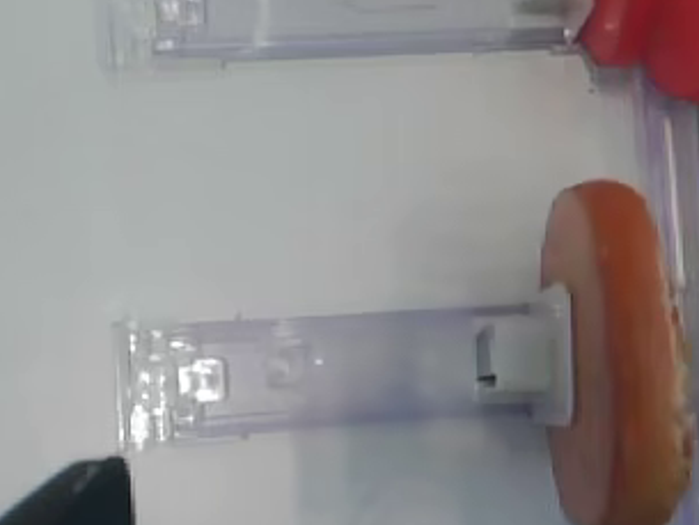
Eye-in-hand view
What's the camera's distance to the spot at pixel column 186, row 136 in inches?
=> 13.8 inches
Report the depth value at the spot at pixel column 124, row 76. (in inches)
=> 13.8 inches
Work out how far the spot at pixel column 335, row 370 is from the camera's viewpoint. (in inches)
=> 13.6 inches
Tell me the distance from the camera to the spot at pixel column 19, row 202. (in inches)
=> 13.7 inches
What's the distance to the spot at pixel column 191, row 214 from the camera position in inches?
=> 13.7 inches
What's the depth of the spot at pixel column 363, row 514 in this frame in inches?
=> 13.5 inches
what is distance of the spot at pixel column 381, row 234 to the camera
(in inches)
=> 13.7 inches
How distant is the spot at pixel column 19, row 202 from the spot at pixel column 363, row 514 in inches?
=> 5.5 inches
